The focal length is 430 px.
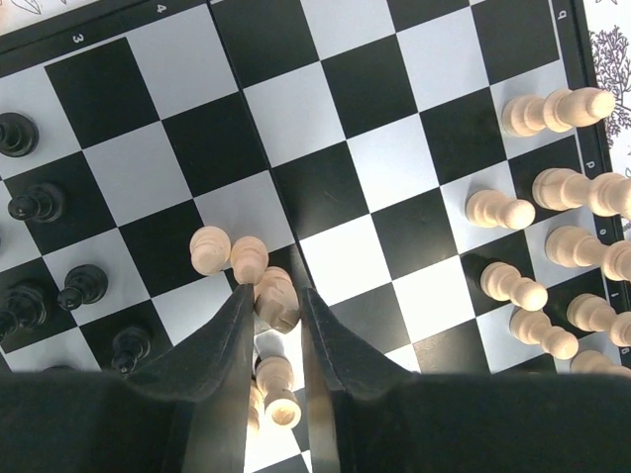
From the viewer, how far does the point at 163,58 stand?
153mm

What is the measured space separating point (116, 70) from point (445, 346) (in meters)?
0.178

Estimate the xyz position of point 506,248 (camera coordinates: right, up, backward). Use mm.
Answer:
(84, -6, -193)

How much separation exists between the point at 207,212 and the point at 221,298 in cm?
3.6

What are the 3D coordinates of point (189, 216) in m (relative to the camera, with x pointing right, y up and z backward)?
(-0.050, 0.008, -0.165)

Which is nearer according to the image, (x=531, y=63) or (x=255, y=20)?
(x=255, y=20)

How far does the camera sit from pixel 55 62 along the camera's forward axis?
0.147m

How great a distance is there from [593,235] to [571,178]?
4.2cm

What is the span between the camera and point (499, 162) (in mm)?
185

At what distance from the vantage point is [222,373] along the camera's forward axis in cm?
7.4

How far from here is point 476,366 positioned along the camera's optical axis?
20.2 cm

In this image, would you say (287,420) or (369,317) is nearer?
(287,420)

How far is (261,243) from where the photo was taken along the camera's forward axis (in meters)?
0.169

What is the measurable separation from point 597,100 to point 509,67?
45 millimetres

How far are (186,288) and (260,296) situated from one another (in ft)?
0.118

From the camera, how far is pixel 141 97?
0.154 meters

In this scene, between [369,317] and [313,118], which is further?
[369,317]

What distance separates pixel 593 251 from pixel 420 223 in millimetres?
69

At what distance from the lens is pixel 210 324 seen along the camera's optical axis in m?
0.104

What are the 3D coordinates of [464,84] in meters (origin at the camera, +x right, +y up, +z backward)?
(0.059, 0.061, -0.176)

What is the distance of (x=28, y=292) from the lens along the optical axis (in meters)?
0.152
